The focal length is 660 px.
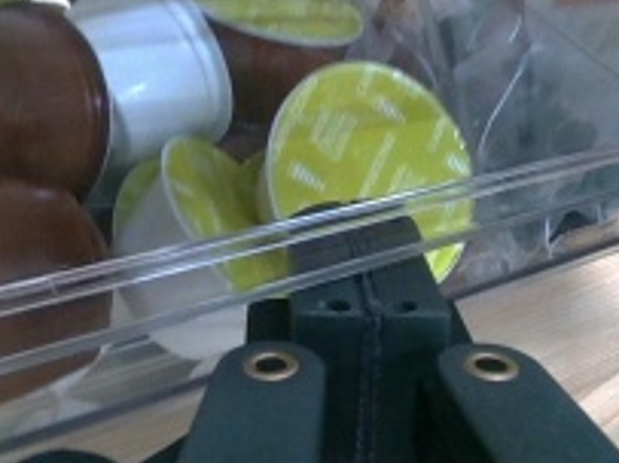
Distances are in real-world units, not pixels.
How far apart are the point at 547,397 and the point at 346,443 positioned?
0.095 feet

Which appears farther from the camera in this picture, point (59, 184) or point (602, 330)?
point (602, 330)

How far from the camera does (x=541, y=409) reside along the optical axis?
0.228ft

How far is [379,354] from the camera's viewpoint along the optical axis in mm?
87

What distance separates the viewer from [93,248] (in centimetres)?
13.0

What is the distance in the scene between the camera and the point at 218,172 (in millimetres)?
160

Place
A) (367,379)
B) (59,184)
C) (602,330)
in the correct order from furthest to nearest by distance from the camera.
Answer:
(602,330), (59,184), (367,379)

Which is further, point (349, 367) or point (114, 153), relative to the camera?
point (114, 153)

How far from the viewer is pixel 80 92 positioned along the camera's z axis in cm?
14.7

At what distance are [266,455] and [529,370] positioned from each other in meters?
0.034

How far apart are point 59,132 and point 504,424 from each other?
113 mm

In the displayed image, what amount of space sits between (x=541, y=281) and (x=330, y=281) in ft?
0.668

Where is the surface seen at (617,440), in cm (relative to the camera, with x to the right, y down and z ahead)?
(11.1, 7.6, 23.6)

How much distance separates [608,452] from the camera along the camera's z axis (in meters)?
0.062

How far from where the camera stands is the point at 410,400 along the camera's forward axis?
0.088 meters

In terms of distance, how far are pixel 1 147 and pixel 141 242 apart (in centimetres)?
3.4

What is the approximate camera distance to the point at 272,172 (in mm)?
138

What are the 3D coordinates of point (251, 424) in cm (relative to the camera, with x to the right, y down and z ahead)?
(-0.6, 2.0, 6.7)

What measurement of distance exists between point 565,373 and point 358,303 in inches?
7.41

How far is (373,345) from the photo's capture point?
0.087 m

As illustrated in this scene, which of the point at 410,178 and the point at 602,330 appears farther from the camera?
the point at 602,330

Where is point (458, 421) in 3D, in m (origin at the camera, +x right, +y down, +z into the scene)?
(0.016, 0.021, 0.070)

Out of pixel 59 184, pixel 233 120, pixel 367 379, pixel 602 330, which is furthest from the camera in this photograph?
pixel 602 330
